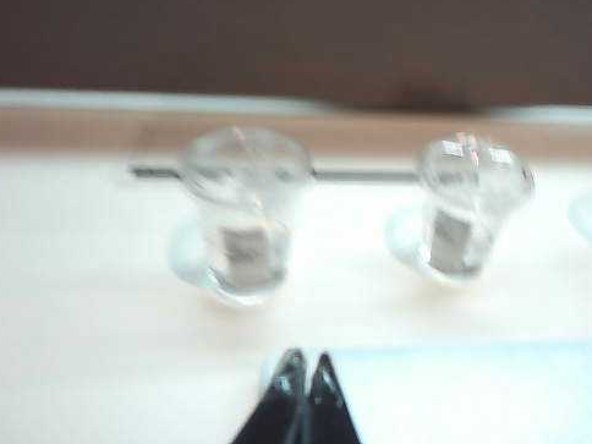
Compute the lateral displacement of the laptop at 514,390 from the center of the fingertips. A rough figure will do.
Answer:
Right 11 centimetres
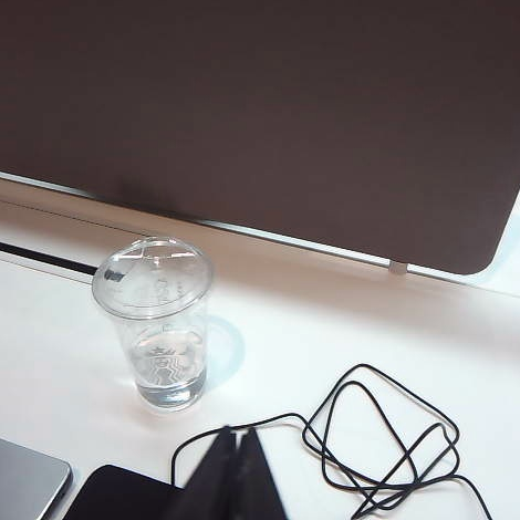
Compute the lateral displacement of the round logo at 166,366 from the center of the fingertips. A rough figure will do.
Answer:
Left 10 centimetres
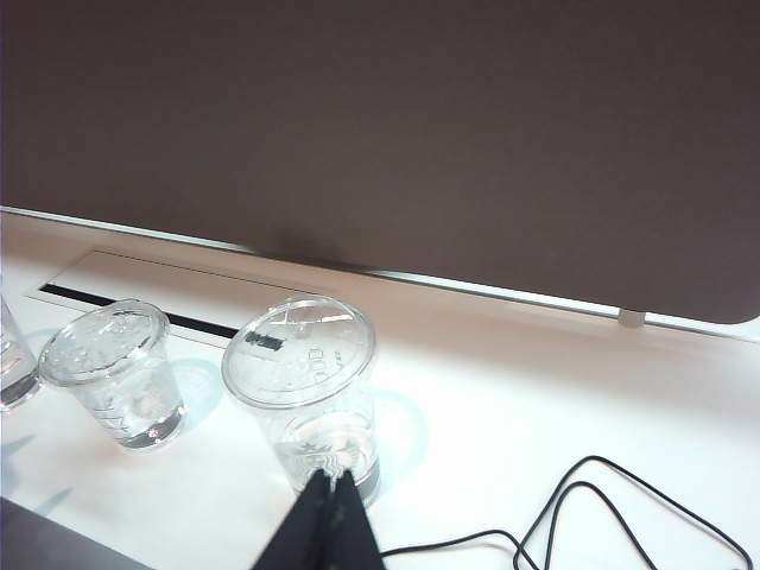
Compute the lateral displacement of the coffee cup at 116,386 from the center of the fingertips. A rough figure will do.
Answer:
Left 20 centimetres
